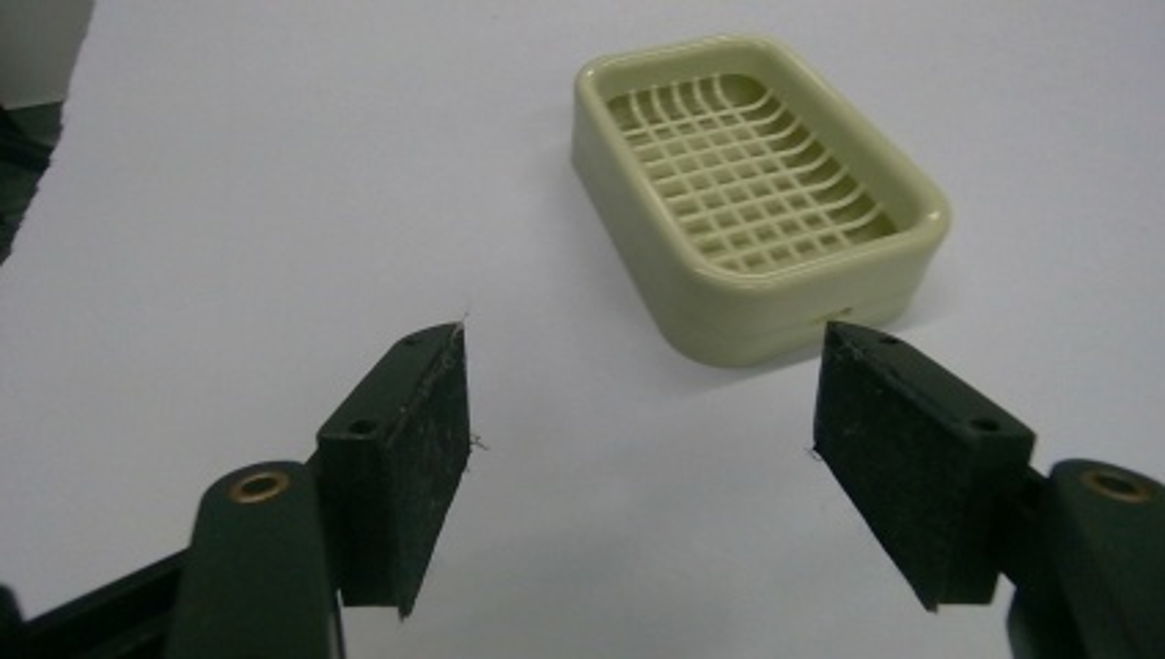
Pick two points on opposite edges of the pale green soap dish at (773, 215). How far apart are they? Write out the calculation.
True span ≈ 8.7 cm
Opposite edges: (622, 252), (865, 124)
Span in pixels = √((865 − 622)² + (252 − 124)²) = 275 px
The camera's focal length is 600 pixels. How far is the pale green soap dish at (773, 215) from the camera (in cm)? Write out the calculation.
Depth = focal length × true span ÷ span in pixels = 600 × 8.7 ÷ 275 = 19.0 cm
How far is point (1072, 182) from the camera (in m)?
0.226
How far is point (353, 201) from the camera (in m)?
0.222
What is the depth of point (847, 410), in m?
0.093
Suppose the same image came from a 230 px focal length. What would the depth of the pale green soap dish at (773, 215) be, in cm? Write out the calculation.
Depth = focal length × true span ÷ span in pixels = 230 × 8.7 ÷ 275 = 7.3 cm
